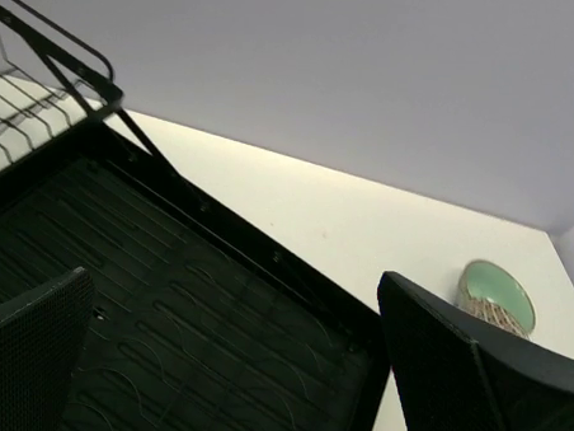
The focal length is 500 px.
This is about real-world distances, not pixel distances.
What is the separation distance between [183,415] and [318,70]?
1.509ft

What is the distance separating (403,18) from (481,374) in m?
0.61

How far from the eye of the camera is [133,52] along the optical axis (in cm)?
62.9

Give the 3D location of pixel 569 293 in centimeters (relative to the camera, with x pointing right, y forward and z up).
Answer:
(50.0, 90.8, -13.8)

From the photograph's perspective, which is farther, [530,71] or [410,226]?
[410,226]

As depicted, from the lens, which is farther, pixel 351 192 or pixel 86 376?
pixel 351 192

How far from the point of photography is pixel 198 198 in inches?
20.90

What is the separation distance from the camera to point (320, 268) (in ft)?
2.22

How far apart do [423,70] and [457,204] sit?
12.34 inches

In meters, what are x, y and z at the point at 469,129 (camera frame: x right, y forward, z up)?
(0.276, 0.776, 0.131)

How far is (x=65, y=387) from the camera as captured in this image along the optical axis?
0.12 metres

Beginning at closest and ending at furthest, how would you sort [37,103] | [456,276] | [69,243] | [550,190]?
[69,243], [37,103], [456,276], [550,190]

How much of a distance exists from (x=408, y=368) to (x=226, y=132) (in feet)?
2.14

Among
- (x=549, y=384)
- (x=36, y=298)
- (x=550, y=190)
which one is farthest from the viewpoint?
(x=550, y=190)

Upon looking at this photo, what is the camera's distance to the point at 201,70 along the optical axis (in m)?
0.66

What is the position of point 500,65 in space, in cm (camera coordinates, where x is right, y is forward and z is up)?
(28.8, 68.9, 20.2)

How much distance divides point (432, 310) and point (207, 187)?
58.6 cm

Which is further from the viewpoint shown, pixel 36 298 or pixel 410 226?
pixel 410 226

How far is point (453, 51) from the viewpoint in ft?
2.19

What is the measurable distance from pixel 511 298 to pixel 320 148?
0.36 meters

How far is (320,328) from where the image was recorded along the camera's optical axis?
1.885 ft

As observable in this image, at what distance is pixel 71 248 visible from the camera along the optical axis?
498 millimetres

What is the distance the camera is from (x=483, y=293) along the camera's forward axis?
2.454ft
